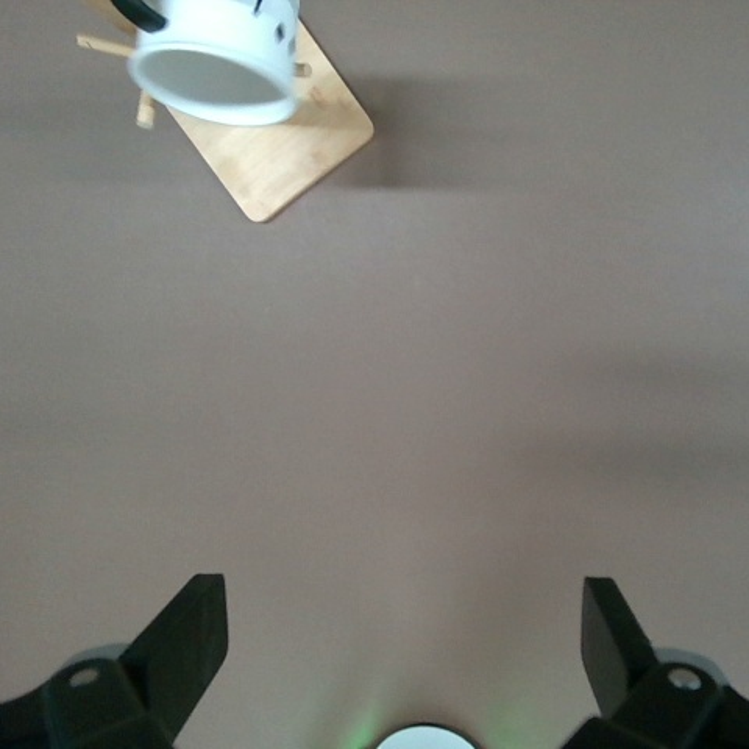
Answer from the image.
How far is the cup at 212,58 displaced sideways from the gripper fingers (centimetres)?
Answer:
left by 12.1 cm
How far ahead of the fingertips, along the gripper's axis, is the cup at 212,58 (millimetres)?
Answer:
199 mm
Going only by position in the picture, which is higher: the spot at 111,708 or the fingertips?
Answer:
the fingertips
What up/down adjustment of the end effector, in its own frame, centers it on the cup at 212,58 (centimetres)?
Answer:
up by 23.0 cm
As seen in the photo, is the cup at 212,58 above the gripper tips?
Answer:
yes
